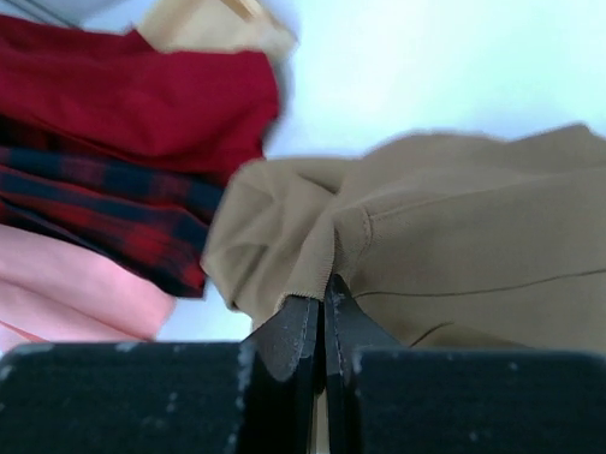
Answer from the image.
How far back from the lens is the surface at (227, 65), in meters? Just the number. 0.54
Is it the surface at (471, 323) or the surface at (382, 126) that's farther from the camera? surface at (382, 126)
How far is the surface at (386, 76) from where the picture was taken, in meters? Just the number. 0.50
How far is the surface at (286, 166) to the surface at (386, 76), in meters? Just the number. 0.16
